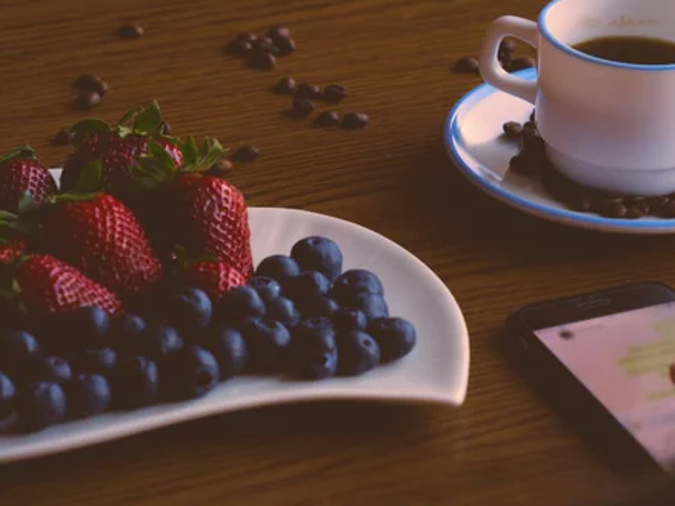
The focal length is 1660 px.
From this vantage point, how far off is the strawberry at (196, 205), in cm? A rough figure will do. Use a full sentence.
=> The z-distance from the camera to the strawberry at (196, 205) is 58cm.
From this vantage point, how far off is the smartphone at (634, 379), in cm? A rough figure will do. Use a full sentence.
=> The z-distance from the camera to the smartphone at (634, 379) is 55cm.
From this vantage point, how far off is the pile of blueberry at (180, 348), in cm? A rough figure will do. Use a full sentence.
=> The z-distance from the camera to the pile of blueberry at (180, 348) is 54cm.
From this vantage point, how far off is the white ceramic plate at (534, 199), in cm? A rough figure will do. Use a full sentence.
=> The z-distance from the camera to the white ceramic plate at (534, 199) is 67cm.
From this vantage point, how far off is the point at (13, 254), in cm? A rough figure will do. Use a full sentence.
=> The z-distance from the camera to the point at (13, 254) is 56cm.
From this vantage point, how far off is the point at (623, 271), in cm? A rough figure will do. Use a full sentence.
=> The z-distance from the camera to the point at (623, 271) is 63cm.
